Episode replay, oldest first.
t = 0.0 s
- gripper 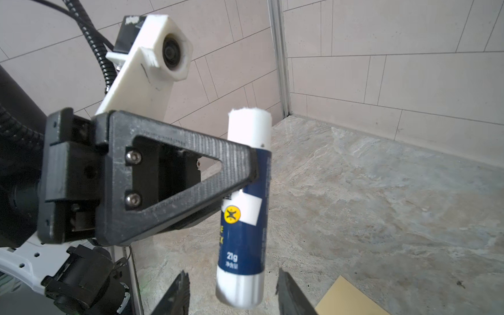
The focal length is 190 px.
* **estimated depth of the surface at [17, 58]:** 390 millimeters
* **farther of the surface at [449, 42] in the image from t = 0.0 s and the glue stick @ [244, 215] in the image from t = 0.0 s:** the surface at [449, 42] in the image from t = 0.0 s
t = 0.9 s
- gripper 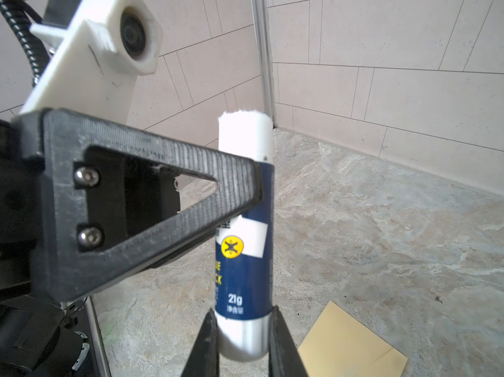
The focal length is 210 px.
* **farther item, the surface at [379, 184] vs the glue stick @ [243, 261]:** the surface at [379, 184]
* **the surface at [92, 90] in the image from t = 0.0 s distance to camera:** 480 millimeters
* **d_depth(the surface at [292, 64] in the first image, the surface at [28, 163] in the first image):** 651 millimeters
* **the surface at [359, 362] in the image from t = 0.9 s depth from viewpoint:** 275 millimeters
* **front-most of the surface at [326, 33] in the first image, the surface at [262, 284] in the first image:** the surface at [262, 284] in the first image
